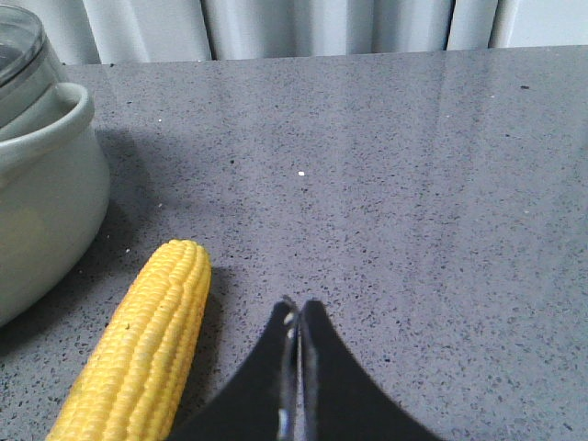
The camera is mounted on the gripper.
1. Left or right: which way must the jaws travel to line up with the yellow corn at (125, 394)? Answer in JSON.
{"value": "left"}
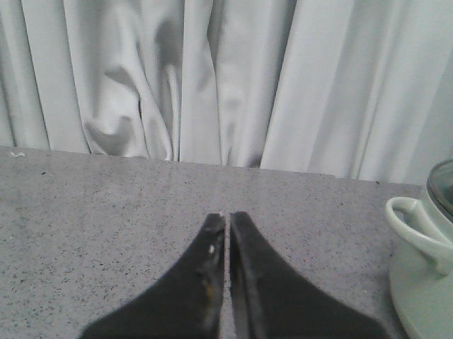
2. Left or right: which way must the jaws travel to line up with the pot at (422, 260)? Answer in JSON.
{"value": "right"}
